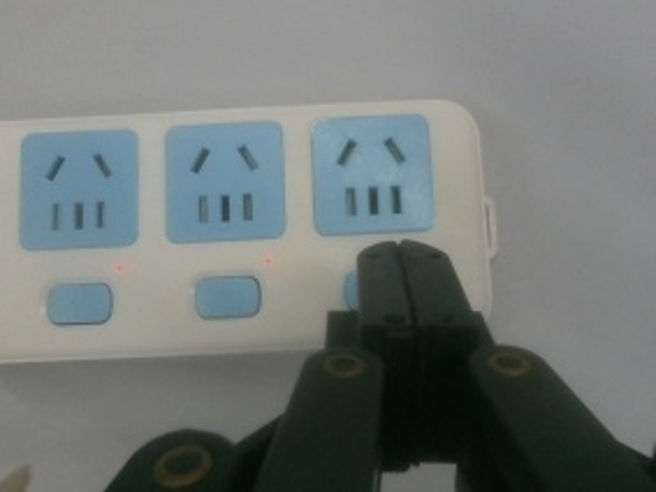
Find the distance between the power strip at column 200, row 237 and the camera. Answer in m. Roughly 0.144 m.
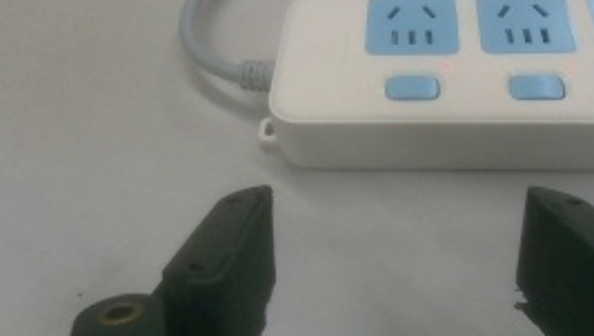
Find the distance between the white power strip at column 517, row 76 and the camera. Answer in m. Roughly 0.160 m.
